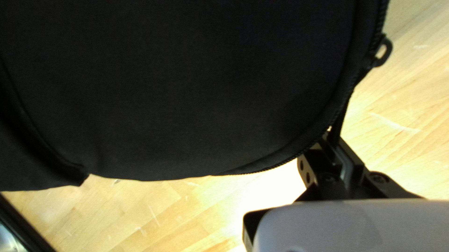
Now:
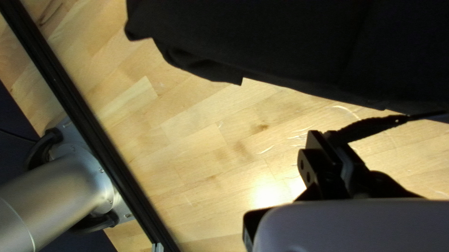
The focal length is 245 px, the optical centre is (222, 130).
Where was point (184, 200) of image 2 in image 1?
[66, 234]
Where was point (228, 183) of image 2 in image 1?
[84, 211]
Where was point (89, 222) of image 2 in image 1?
out of view
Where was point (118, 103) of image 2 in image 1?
out of view
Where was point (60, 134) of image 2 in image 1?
out of view
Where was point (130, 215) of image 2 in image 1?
out of view
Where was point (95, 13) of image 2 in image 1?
out of view
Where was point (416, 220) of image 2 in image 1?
on the gripper
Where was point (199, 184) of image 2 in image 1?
[68, 217]
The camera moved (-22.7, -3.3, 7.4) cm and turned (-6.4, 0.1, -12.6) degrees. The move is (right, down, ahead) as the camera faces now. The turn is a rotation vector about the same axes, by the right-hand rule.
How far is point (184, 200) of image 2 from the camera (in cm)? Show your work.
Same point in image 1: (66, 234)
Lens distortion: small
Without the rotation = (66, 234) rotated by (6.4, -0.1, 12.6) degrees = (55, 169)
Parallax in x = 55 - 184 = -129 px
Pixels from centre = 55 - 222 = -167 px
Depth = (focal length × move right - pixels from centre × move ahead) / parallax = (245 × (-22.7) - (-167) × 7.4) / (-129) = (-5561.5 - (-1235.8)) / (-129) = -4325.7 / (-129) = 33.5 cm
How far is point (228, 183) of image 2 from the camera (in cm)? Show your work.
Same point in image 1: (84, 211)
Lens distortion: small
Without the rotation = (84, 211) rotated by (6.4, -0.1, 12.6) degrees = (76, 151)
Parallax in x = 76 - 228 = -152 px
Pixels from centre = 76 - 222 = -146 px
Depth = (focal length × move right - pixels from centre × move ahead) / parallax = (245 × (-22.7) - (-146) × 7.4) / (-152) = (-5561.5 - (-1080.4)) / (-152) = -4481.1 / (-152) = 29.5 cm
